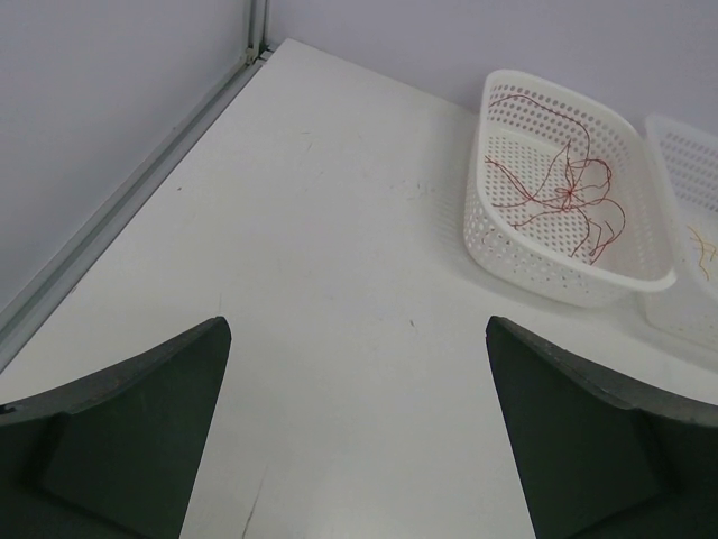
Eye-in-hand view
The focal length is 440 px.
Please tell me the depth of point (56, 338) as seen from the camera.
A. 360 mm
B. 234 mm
A.
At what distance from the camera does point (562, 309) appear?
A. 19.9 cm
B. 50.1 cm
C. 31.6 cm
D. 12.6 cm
B.
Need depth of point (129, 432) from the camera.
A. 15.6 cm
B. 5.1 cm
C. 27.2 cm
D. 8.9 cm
D.
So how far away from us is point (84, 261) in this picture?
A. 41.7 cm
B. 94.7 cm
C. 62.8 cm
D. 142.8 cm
A.
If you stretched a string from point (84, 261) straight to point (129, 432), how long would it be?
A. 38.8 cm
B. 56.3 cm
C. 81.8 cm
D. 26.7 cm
A.
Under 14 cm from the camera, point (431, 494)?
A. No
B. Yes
A.
